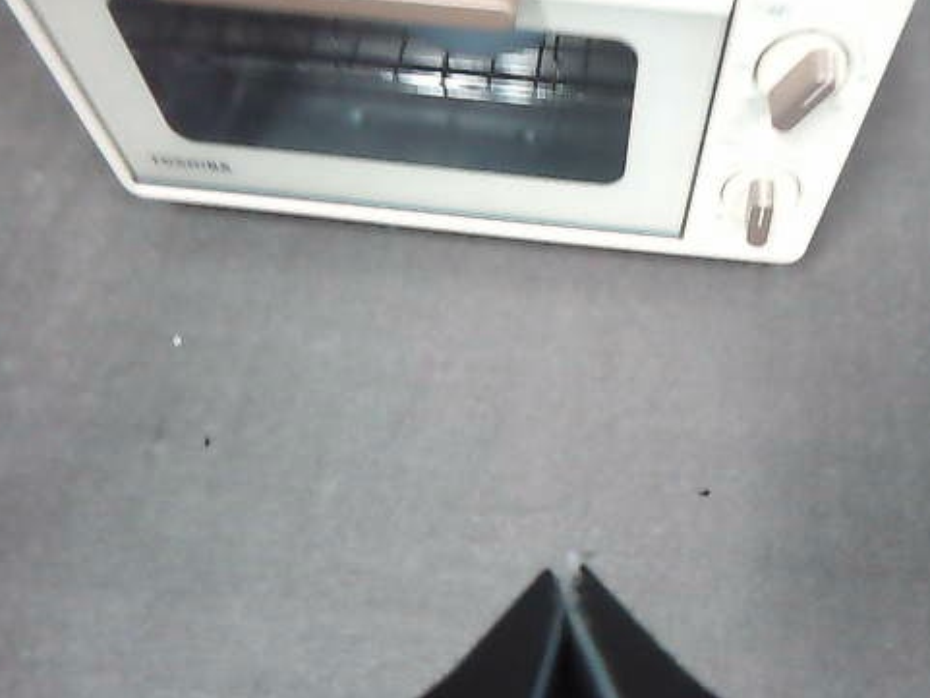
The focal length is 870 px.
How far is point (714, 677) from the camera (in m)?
0.392
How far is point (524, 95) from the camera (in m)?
0.384
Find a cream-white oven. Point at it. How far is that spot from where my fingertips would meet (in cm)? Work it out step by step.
Where the fingertips would meet: at (571, 588), depth: about 13.4 cm
Cream-white oven: at (658, 105), depth: about 37.8 cm
Forward = object depth - fingertip depth = 37.8 - 13.4 = 24.4 cm
Right of the fingertips: about 3.7 cm
Down from the fingertips: about -16.2 cm
Total distance = sqrt(forward^2 + right^2 + down^2) = sqrt(24.4^2 + 3.7^2 + (-16.2)^2) = 29.5 cm
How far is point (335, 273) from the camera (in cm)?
47.8
